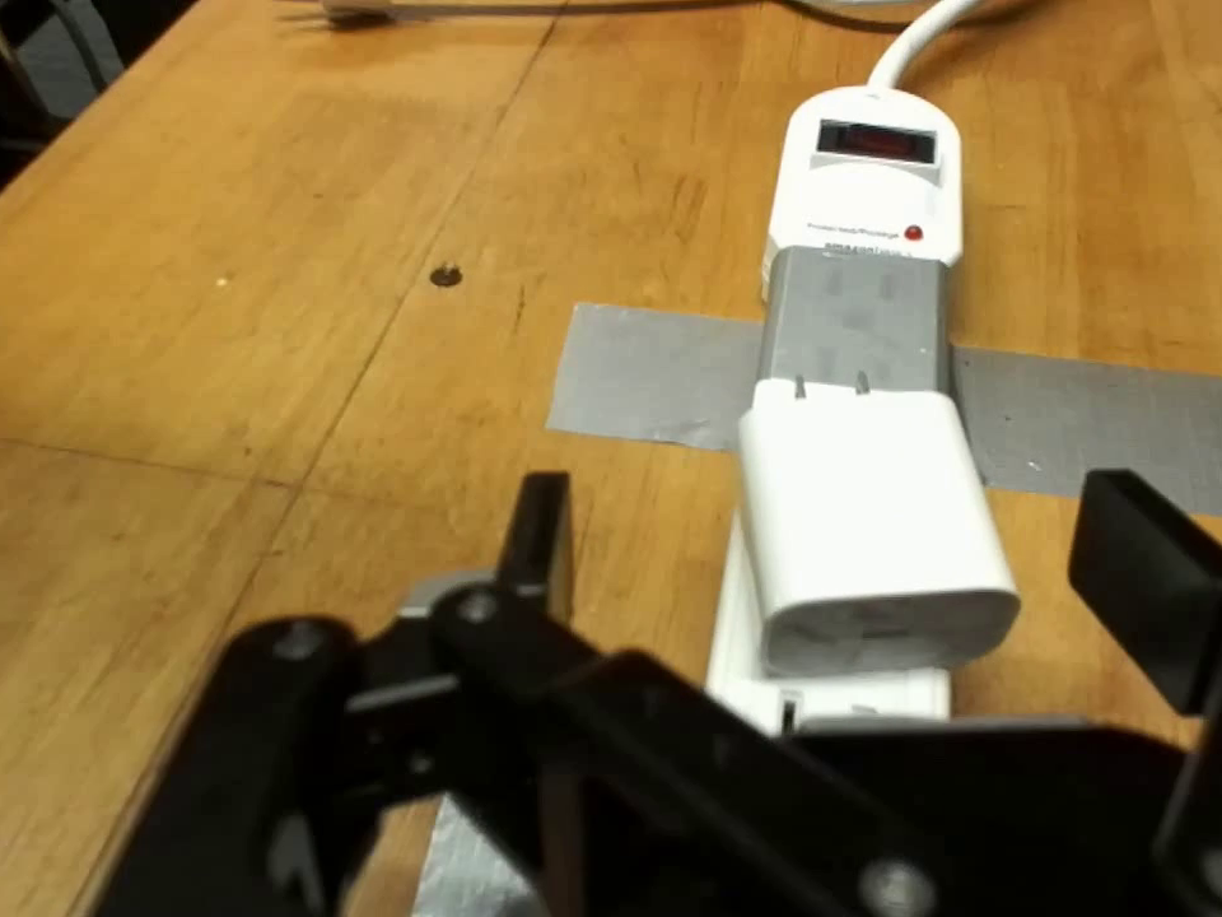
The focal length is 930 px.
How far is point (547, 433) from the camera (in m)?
0.238
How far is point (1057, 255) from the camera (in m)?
0.282
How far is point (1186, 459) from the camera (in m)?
0.234
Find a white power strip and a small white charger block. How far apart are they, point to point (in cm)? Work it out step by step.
White power strip: at (778, 704), depth ≈ 16.3 cm
Small white charger block: at (875, 549), depth ≈ 16.2 cm
Difference across the image ≈ 3.2 cm
Depth difference = 16.3 - 16.2 = 0.1 cm
Distance = √(difference across the image² + depth difference²) = √(3.2² + 0.1²) = 3.2 cm
